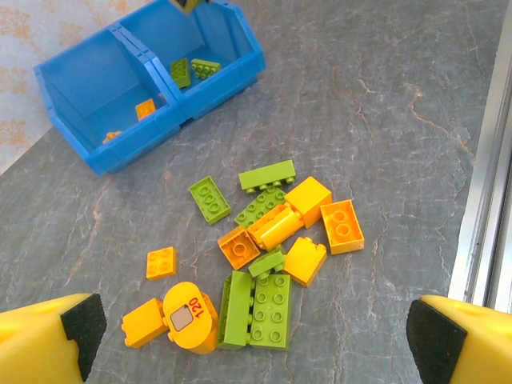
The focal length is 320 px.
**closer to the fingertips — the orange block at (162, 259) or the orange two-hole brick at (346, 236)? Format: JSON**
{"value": "orange two-hole brick"}

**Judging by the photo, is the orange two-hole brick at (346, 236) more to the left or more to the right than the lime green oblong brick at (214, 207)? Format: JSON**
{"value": "right"}

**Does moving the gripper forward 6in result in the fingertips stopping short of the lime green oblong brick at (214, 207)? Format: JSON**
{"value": true}

